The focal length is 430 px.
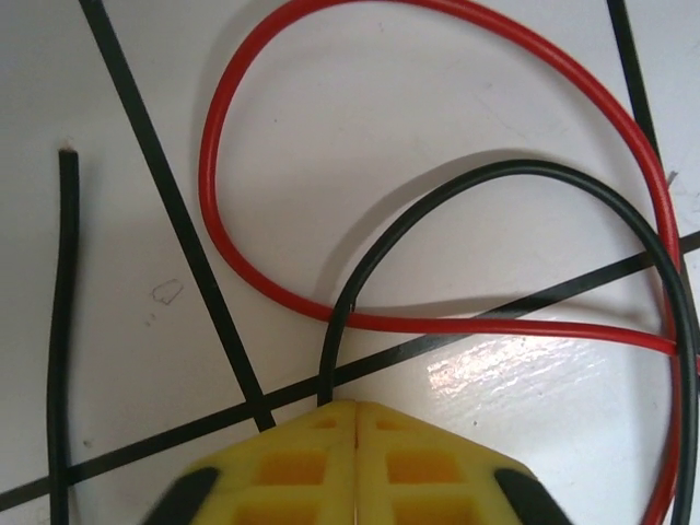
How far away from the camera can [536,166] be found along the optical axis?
3.55 inches

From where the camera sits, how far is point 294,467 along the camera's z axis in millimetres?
73

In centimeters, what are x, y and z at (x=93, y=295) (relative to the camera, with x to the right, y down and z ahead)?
(-5.2, 0.6, 8.8)

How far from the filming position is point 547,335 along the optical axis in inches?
3.75

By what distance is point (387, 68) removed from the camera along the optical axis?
8.7 cm

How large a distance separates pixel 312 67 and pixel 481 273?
0.056 meters

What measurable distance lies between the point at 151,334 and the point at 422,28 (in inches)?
3.29

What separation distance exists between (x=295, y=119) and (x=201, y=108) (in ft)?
0.061

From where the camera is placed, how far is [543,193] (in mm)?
93

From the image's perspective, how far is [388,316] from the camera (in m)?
0.094

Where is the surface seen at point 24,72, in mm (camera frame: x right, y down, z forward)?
(-61, -36, 81)

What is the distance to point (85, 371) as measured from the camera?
90 mm

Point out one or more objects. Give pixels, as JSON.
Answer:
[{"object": "red cable", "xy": [219, 219]}, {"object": "black cable", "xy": [516, 168]}]

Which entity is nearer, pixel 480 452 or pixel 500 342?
pixel 480 452

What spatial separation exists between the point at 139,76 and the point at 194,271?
0.129 ft

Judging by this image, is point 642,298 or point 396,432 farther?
point 642,298

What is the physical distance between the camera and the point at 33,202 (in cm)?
8.5
